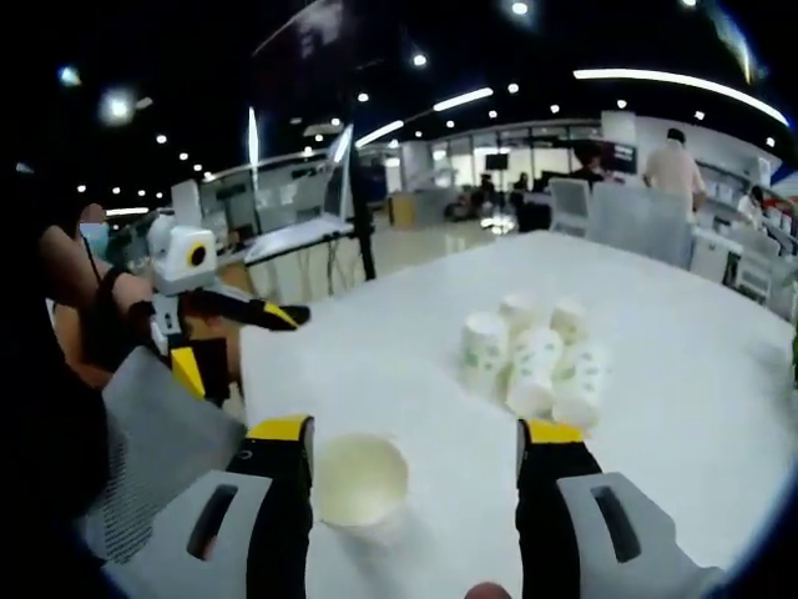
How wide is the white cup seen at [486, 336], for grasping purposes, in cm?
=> 5.3
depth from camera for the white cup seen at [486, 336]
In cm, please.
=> 27.2
